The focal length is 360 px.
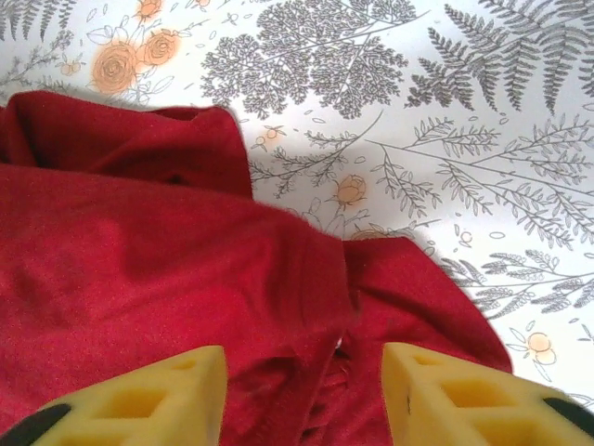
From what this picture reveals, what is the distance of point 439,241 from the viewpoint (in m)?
0.213

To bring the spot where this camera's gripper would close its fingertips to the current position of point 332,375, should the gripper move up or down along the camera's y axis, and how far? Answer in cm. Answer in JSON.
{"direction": "down", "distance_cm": 4.5}

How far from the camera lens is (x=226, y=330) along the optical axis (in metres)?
0.161

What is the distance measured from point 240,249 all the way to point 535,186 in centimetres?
17.0

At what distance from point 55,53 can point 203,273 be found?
0.275 meters

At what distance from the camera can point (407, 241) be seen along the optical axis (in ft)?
0.692

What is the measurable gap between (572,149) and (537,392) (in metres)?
0.190

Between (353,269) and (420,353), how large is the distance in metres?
0.128

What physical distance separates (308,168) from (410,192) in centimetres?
6.6

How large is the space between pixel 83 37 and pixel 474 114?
0.307 metres

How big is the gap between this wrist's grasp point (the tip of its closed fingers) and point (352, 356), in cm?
11.4

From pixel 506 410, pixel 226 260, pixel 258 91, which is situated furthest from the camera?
pixel 258 91

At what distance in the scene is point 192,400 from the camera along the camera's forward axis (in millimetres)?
68

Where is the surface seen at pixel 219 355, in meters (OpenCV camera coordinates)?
(-0.020, 0.032, 0.089)

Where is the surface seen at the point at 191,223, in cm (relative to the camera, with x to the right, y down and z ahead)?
(-4.9, 0.0, 16.4)

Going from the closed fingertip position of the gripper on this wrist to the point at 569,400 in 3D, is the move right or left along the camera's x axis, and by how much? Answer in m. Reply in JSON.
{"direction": "right", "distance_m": 0.047}

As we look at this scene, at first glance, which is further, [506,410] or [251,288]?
[251,288]

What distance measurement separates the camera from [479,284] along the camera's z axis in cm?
20.5

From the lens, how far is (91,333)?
16.4 cm

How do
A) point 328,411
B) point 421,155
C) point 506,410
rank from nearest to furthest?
point 506,410 → point 328,411 → point 421,155

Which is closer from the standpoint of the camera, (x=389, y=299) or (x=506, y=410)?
(x=506, y=410)

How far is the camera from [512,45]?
0.709ft

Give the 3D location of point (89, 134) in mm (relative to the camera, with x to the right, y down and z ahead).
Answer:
(-153, -64, 261)

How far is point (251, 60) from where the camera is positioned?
0.841 feet

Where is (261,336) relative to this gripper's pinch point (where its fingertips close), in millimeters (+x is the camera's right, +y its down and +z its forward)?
(-18, 15, 68)

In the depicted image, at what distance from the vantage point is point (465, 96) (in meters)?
0.219

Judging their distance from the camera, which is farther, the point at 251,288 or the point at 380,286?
the point at 380,286
